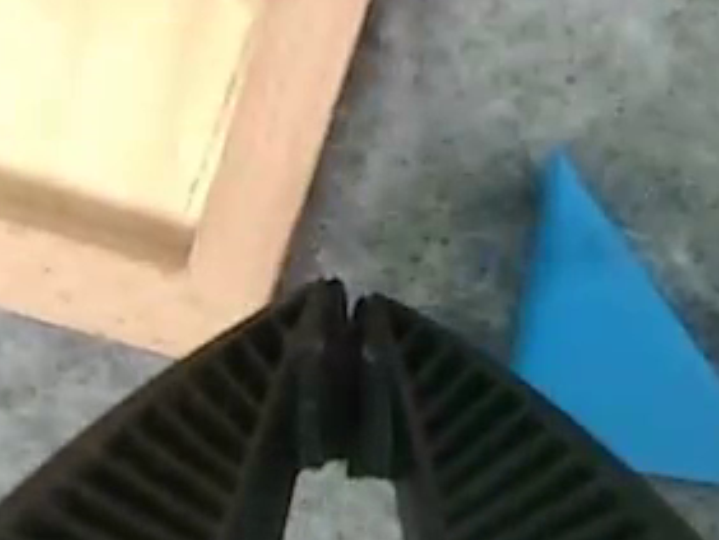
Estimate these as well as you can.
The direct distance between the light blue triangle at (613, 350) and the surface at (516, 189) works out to 21 mm.
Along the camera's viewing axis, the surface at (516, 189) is 133 mm out.
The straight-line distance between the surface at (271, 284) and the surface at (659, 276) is 46 mm.
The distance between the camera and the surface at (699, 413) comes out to 131 mm.
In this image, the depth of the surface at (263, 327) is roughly 113 mm.
